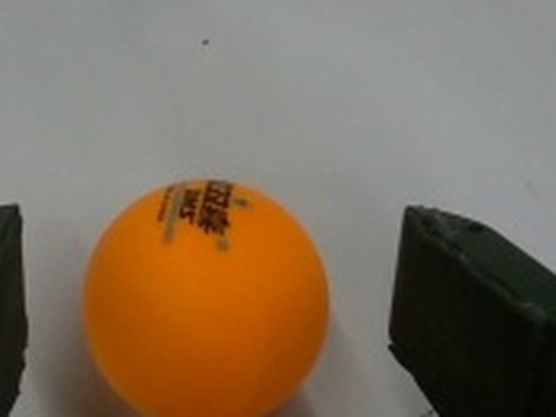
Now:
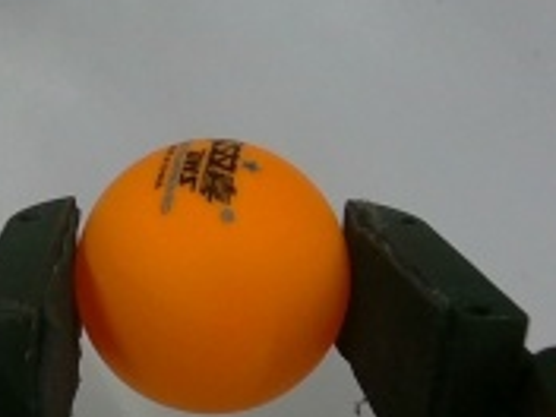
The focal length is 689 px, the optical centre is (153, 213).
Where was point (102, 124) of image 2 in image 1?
[390, 92]
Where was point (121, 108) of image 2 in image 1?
[413, 76]
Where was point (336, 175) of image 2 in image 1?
out of view
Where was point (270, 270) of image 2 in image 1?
moved
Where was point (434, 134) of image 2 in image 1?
out of view
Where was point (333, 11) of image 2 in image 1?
out of view
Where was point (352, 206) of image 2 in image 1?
on the gripper
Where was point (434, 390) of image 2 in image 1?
on the gripper
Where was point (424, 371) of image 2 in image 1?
on the gripper
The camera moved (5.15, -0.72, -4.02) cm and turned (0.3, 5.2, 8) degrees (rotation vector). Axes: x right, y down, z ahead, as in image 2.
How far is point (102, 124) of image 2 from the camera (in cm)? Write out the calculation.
Same point in image 1: (390, 92)
Lens distortion: small
Without the rotation = (390, 92) rotated by (-0.3, -5.2, -8) degrees = (304, 72)
Shift in x = 304 - 102 = 202 px
Pixels from centre = 304 - 153 = 151 px
Depth = (focal length * move right - pixels from centre * move ahead) / shift = (689 * 5.15 - 151 * (-4.02)) / 202 = (3548.35 - (-607.02)) / 202 = 4155.37 / 202 = 20.6 cm
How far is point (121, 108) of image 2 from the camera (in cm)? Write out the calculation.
Same point in image 1: (413, 76)
Lens distortion: small
Without the rotation = (413, 76) rotated by (-0.3, -5.2, -8) degrees = (323, 54)
Shift in x = 323 - 121 = 202 px
Pixels from centre = 323 - 153 = 170 px
Depth = (focal length * move right - pixels from centre * move ahead) / shift = (689 * 5.15 - 170 * (-4.02)) / 202 = (3548.35 - (-683.4)) / 202 = 4231.75 / 202 = 20.9 cm
